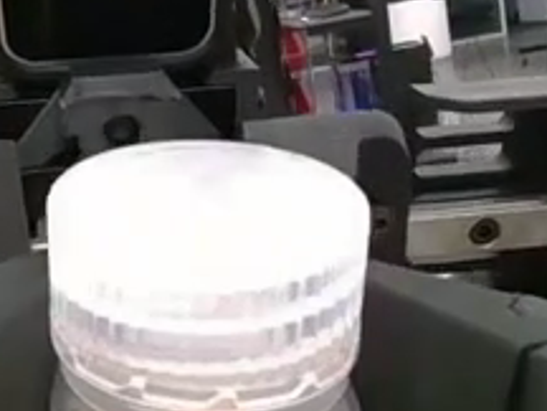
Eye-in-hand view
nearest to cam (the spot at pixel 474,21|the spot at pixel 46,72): The spot at pixel 46,72
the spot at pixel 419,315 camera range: 8.3 cm
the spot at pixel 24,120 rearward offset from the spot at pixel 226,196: 8.2 cm
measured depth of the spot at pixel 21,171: 14.8 cm
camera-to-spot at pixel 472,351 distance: 7.6 cm
